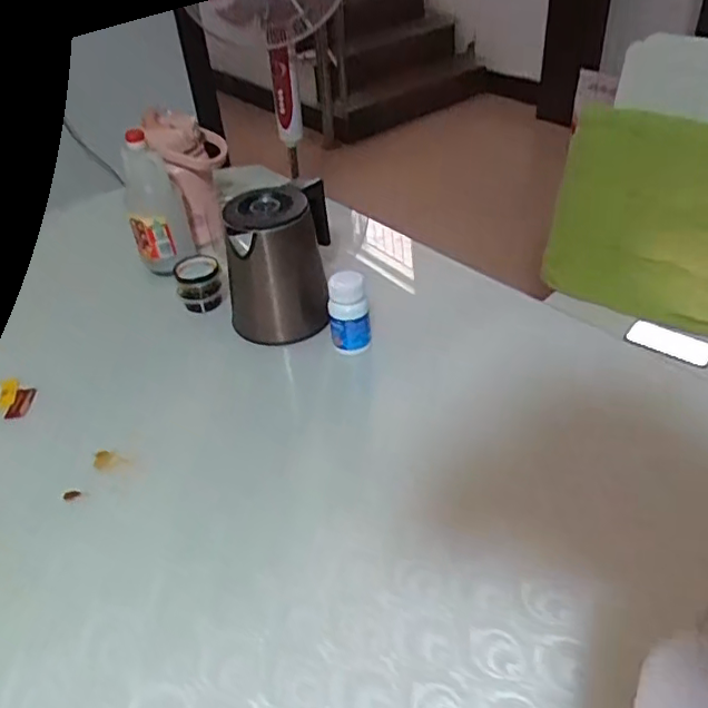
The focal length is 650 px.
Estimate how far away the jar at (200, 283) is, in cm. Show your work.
Endpoints: (199, 254), (199, 313)
Actual span ≈ 9.0 cm
Span in pixels = 313 - 254 = 59 px
Distance = focal length * actual span / span in pixels = 650 * 9.0 / 59 = 99.2 cm
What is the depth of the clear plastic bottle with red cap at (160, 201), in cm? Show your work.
Endpoints: (131, 128), (170, 274)
Actual span ≈ 23.5 cm
Span in pixels = sqrt((170 - 131)^2 + (274 - 128)^2) = 151 px
Distance = focal length * actual span / span in pixels = 650 * 23.5 / 151 = 101.2 cm
